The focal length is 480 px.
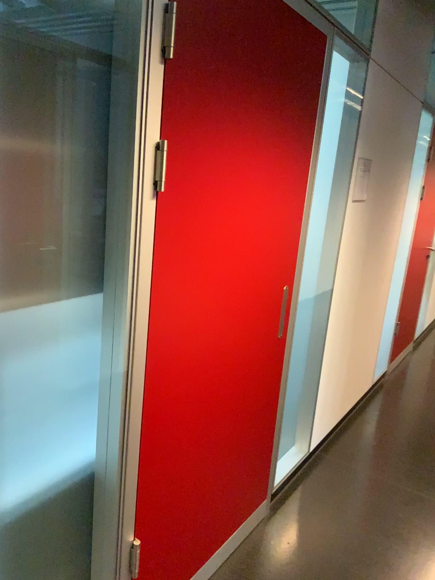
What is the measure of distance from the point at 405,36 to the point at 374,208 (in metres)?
0.98

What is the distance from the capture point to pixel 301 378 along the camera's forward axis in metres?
2.59

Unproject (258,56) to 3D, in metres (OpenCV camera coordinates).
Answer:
(0.13, -0.69, 1.47)

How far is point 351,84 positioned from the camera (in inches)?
91.6

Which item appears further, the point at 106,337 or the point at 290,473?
the point at 290,473

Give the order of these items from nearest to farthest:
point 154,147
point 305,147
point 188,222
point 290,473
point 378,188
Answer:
point 154,147
point 188,222
point 305,147
point 290,473
point 378,188

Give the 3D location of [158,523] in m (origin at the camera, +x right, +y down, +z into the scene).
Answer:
(-0.18, 0.76, 1.53)

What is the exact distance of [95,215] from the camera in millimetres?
1194

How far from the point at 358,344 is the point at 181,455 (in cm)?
197

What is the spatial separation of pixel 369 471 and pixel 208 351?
1.68 metres

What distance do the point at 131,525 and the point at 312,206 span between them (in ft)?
5.13

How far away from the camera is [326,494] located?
249 cm

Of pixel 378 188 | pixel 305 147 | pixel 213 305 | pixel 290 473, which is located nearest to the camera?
pixel 213 305

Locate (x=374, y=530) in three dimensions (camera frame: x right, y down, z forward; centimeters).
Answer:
(74, 116, 226)

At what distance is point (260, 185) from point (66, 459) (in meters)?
1.04

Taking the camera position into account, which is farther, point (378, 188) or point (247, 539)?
point (378, 188)

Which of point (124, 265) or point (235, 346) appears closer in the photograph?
point (124, 265)

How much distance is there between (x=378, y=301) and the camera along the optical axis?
11.2ft

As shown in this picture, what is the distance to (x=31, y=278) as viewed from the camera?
1062 millimetres

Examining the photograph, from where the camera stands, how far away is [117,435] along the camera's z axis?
50.7 inches

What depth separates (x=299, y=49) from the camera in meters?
1.69

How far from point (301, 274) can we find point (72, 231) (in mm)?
1321

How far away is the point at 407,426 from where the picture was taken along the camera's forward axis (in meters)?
3.31
